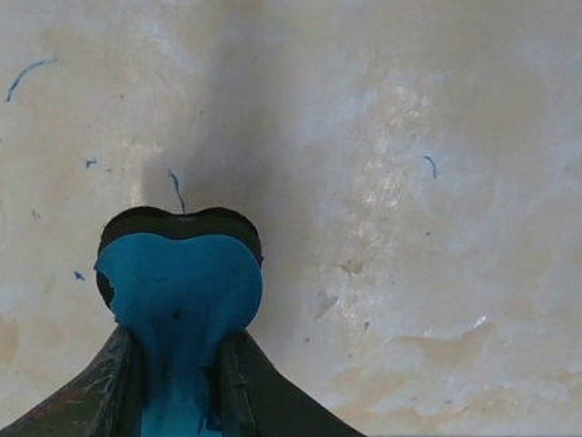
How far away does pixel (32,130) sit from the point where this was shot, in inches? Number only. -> 6.0
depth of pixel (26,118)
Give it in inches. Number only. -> 6.0
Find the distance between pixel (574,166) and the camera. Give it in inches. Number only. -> 6.4
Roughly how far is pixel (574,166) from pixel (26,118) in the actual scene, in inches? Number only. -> 5.7
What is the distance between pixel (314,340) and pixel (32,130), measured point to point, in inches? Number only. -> 4.0
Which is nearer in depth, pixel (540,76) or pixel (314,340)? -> pixel (540,76)
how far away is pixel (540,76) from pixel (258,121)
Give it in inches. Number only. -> 2.7
